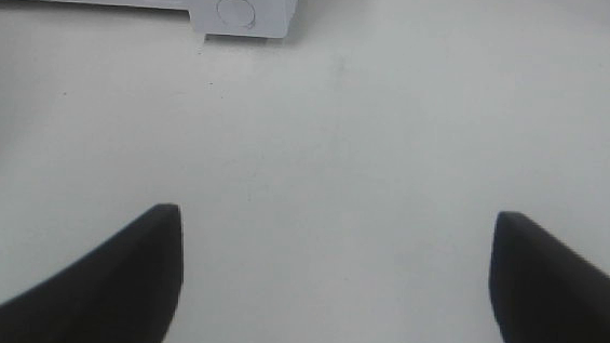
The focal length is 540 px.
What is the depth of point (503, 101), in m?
0.479
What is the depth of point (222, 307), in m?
0.357
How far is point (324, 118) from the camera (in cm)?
46.8
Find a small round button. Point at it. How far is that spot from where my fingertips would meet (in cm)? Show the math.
Where the fingertips would meet: pixel (344, 246), depth ≈ 12.0 cm
Small round button: pixel (235, 11), depth ≈ 49.4 cm
Forward = object depth - fingertip depth = 49.4 - 12.0 = 37.4 cm
Right of the fingertips ≈ -9.9 cm
Down from the fingertips ≈ -11.7 cm
Distance = √(forward² + right² + down²) = √(37.4² + (-9.9)² + (-11.7)²) = 40.4 cm
